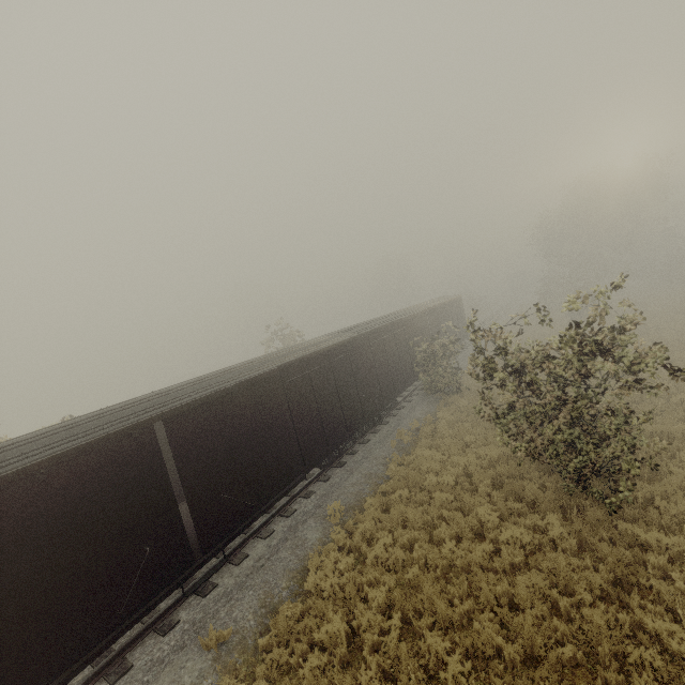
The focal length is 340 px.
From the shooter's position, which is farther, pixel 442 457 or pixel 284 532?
pixel 442 457

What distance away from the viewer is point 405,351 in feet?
61.2

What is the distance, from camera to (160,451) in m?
7.48

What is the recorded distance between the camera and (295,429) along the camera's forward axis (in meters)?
10.9

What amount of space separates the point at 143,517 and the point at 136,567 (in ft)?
2.98

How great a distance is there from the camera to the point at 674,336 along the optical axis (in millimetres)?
20203

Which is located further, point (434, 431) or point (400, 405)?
point (400, 405)

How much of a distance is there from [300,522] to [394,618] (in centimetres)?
448

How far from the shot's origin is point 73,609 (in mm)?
5926

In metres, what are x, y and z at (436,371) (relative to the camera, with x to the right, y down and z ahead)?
(4.96, 1.56, 18.16)

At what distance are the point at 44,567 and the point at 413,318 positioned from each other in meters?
17.9

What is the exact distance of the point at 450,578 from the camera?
802cm

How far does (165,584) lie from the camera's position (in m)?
7.18

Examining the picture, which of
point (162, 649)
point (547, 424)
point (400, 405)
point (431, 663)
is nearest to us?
point (431, 663)

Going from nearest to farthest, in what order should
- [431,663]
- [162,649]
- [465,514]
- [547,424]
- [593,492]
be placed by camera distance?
1. [431,663]
2. [162,649]
3. [593,492]
4. [547,424]
5. [465,514]

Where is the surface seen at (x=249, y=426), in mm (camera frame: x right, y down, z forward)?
(-2572, 2334, 9516)

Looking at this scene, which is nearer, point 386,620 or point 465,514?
point 386,620

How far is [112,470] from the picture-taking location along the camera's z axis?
6.71 m

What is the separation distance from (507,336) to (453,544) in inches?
216

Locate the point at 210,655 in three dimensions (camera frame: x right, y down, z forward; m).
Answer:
(-2.71, 6.41, 7.01)

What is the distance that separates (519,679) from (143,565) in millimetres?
7173

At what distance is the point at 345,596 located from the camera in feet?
27.1

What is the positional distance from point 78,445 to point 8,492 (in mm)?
1068
